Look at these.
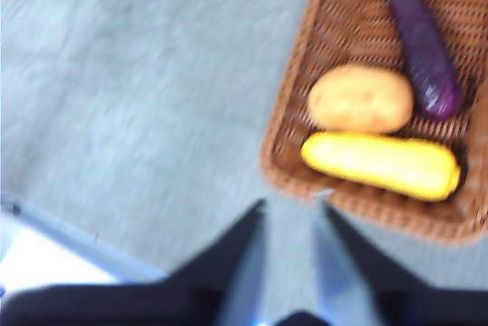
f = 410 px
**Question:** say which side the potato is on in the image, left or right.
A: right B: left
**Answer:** A

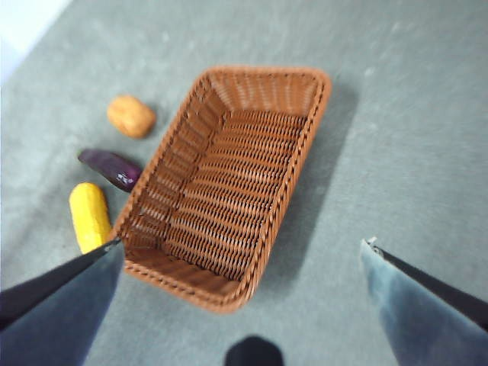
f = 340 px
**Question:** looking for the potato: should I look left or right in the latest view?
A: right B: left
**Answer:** B

